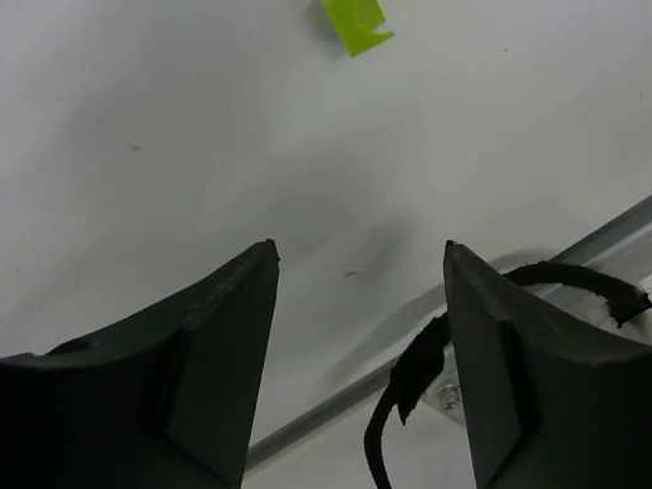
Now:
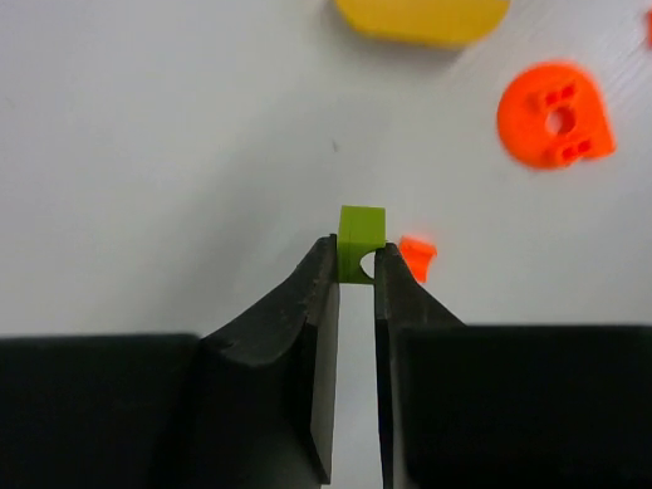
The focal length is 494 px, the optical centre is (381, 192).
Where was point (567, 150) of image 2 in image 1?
out of view
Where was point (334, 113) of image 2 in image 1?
out of view
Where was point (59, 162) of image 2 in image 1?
out of view
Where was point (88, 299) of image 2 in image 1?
out of view
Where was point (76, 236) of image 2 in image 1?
out of view
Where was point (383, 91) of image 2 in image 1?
out of view
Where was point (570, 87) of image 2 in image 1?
out of view
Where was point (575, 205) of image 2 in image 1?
out of view
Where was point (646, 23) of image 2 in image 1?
out of view
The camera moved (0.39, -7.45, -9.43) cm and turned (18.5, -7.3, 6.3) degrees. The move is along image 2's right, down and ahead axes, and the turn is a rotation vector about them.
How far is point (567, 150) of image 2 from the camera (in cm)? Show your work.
Same point in image 1: out of view, so can't triangulate
Estimated depth ≈ 20.6 cm
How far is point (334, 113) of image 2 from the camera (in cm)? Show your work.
Same point in image 1: out of view, so can't triangulate
Estimated depth ≈ 20.9 cm
